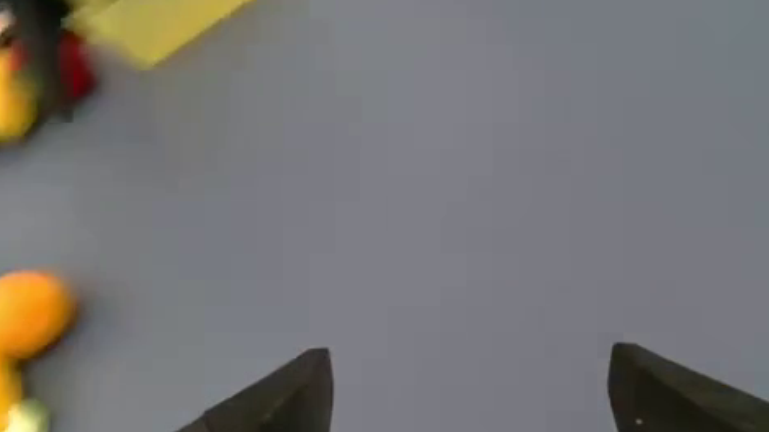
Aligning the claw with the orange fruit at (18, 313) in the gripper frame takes 285 mm left and 91 mm down.
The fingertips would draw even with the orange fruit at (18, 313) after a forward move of 240 mm.
